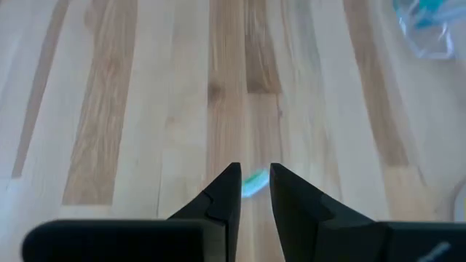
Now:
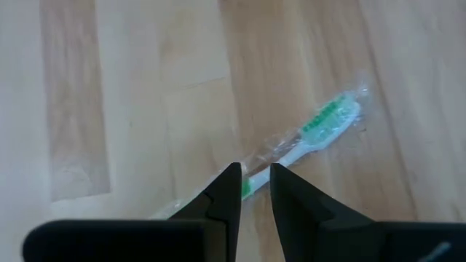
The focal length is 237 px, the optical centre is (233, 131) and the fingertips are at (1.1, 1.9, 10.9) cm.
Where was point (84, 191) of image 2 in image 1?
[91, 200]
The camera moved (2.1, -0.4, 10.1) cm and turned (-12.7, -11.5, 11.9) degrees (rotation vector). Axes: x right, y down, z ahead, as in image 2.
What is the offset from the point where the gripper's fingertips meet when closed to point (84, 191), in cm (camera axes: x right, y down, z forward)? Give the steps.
Same point in image 1: (91, 200)
Lens distortion: small
With the camera's turn undone = (91, 200) rotated by (12.7, 11.5, -11.9) degrees = (164, 162)
Parallax in x = 164 - 84 = 80 px
Pixels from centre = 164 - 233 = -69 px
Depth = (focal length × move right - pixels from centre × move ahead) / parallax = (237 × 2.1 - (-69) × 10.1) / 80 = (497.7 - (-696.9)) / 80 = 1194.6 / 80 = 14.9 cm
Right of the camera = (x - centre x) × depth / focal length = (84 - 233) × 14.9 / 237 = -9.4 cm
Down from the camera = (y - centre y) × depth / focal length = (191 - 131) × 14.9 / 237 = 3.8 cm
Offset = (right, down, depth) - fingertips = (-9.4, 3.8, 14.9) - (1.1, 1.9, 10.9) = (-10.5, 1.9, 4.0) cm
Is that point where the fingertips would close? no
